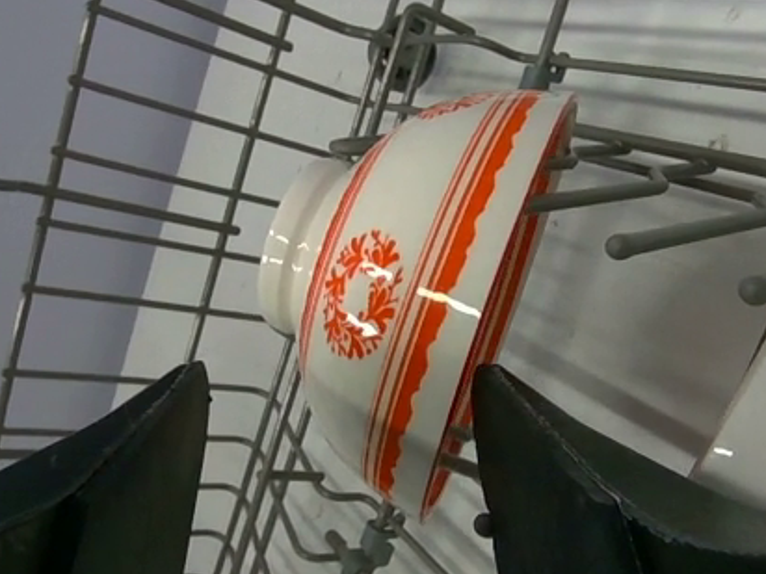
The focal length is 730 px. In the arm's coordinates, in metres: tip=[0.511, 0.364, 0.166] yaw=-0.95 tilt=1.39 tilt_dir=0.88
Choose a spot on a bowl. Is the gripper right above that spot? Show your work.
Bowl: at (396, 253)
Spot straight below the gripper: (357, 385)
Gap right in the picture ≈ 0.016 m
Gap up in the picture ≈ 0.024 m
Picture right, in the arm's axes = (cos(yaw), sin(yaw)) = (cos(-0.95), sin(-0.95)) = (0.582, -0.813)
Picture up, in the arm's axes = (-sin(yaw), cos(yaw)) = (0.813, 0.582)
Move = gap right × picture right + gap up × picture up = 0.016 × (0.582, -0.813) + 0.024 × (0.813, 0.582) = (0.029, 0.001) m
Target = tip + move = (0.511, 0.364) + (0.029, 0.001) = (0.540, 0.365) m
Distance to move = √(0.029² + 0.001²) = 0.029 m
Lined up (within 0.02 m)? 0.029 ≥ 0.02, so no
